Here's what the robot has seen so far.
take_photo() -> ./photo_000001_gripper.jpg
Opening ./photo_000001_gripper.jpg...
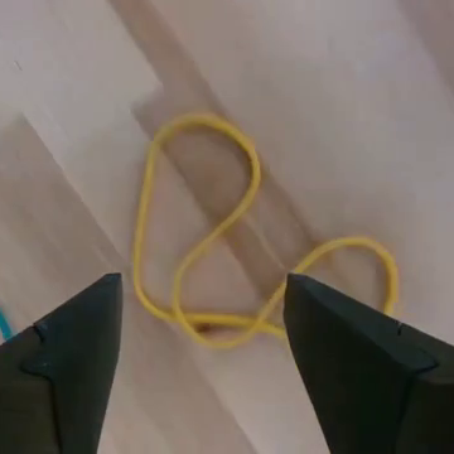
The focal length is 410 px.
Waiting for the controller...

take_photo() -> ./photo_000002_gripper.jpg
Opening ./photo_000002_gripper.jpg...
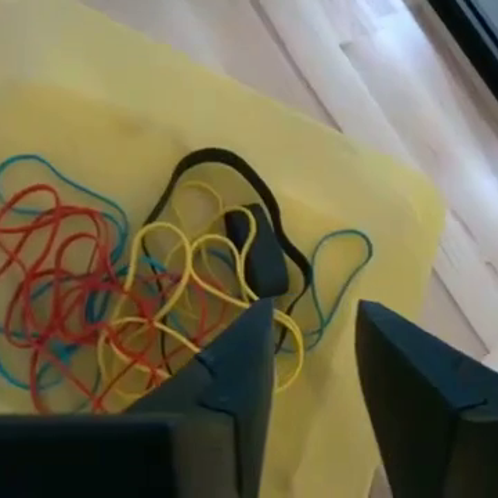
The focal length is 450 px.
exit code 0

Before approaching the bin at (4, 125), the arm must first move 0.163 m left and 0.032 m up.
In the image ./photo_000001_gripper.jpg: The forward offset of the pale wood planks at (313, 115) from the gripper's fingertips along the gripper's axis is 0.032 m.
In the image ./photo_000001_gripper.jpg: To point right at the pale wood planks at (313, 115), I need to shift 0.032 m right and 0.043 m up.
